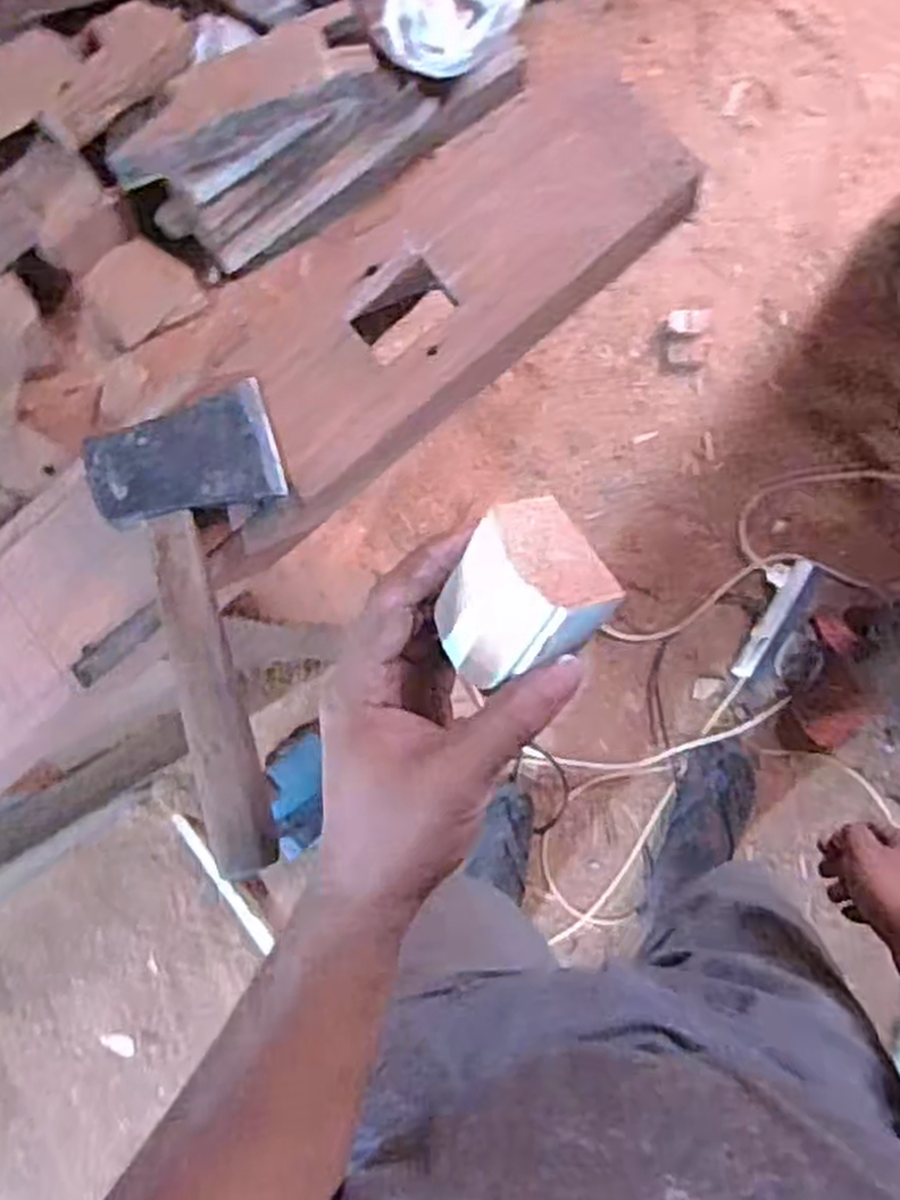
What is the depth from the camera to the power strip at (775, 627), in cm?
134.7
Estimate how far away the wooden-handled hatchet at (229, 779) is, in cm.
52.4
